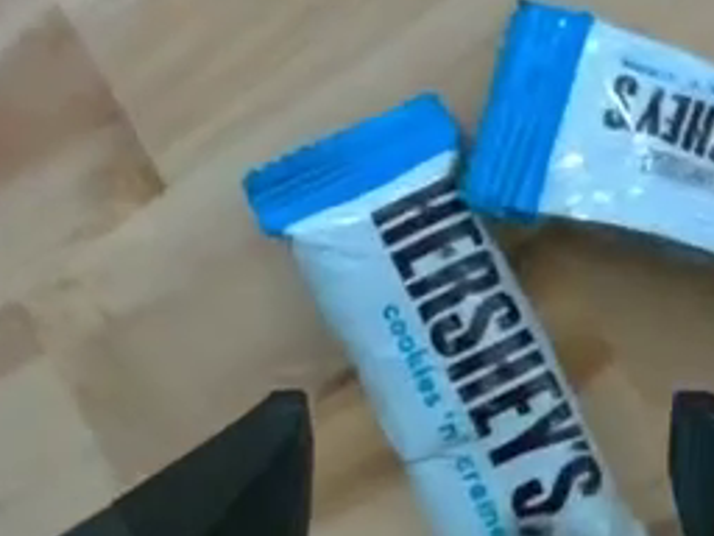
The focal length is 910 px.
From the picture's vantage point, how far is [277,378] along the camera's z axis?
0.492 feet

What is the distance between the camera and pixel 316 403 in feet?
0.487

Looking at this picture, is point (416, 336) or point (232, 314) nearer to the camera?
point (416, 336)

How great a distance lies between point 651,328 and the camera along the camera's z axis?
0.136 metres

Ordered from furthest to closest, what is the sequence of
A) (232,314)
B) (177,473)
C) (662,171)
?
1. (232,314)
2. (662,171)
3. (177,473)

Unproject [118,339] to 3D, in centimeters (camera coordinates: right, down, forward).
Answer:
(-4.0, 1.2, 15.6)

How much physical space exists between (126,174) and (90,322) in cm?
2.6

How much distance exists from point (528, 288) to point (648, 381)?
0.023 m

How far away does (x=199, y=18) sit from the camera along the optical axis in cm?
15.3

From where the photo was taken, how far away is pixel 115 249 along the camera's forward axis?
156mm

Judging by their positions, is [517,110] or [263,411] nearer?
[263,411]

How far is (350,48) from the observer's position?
147mm

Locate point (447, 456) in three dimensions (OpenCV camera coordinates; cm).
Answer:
(1.3, 2.7, 12.9)

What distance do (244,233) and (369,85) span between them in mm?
32

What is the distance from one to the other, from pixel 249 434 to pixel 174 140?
7.5 centimetres

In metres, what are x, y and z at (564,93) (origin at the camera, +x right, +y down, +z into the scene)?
(0.030, -0.025, 0.129)

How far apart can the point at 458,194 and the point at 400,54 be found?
0.092ft

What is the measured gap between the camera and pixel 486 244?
0.130 m

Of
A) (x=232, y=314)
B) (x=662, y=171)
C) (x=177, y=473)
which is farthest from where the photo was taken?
(x=232, y=314)

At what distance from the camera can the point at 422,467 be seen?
5.09 inches

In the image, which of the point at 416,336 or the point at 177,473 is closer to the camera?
the point at 177,473

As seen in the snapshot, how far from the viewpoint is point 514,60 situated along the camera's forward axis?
13.1 cm
